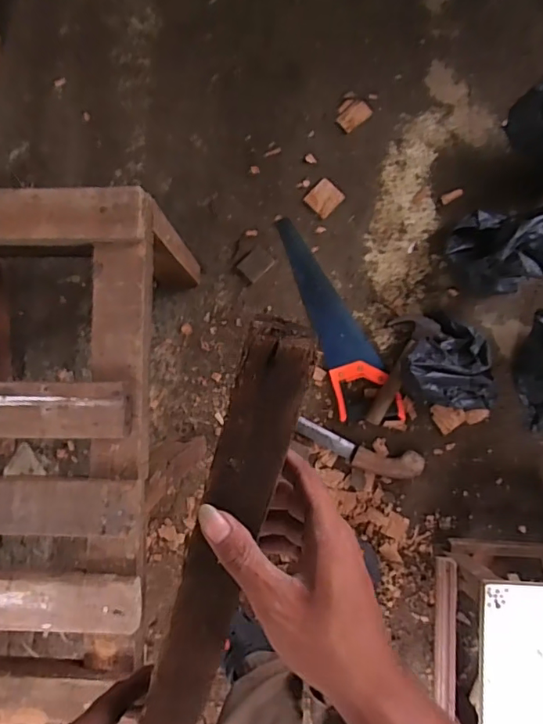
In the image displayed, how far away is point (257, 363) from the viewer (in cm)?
27.8

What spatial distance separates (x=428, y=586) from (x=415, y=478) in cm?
20.9

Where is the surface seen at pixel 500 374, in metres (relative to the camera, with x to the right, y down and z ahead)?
(0.426, 0.024, 0.967)

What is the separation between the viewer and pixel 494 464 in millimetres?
975

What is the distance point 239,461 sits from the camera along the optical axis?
293mm

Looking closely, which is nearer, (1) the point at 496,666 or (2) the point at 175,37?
(1) the point at 496,666

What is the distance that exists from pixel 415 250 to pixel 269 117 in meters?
0.376

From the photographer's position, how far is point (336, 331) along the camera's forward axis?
968 mm

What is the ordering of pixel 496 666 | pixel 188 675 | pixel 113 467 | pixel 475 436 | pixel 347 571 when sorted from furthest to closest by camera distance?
pixel 475 436 → pixel 496 666 → pixel 113 467 → pixel 188 675 → pixel 347 571

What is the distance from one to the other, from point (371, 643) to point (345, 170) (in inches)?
34.71

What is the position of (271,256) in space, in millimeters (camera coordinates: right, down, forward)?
(-1, -201, 990)

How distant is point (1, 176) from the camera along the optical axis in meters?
1.027

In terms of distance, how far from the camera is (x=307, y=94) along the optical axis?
3.250ft

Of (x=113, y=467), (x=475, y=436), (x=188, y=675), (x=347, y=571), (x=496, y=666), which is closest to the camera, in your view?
(x=347, y=571)

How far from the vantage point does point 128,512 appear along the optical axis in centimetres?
56.5

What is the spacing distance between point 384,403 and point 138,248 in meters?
0.543

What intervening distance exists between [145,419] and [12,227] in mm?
258

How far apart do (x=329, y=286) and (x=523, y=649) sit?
664 millimetres

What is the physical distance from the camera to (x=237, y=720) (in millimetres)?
736

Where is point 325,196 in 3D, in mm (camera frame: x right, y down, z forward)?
(104, -316, 992)

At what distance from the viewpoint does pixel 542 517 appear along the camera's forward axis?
0.973 metres

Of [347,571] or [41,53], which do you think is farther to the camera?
[41,53]
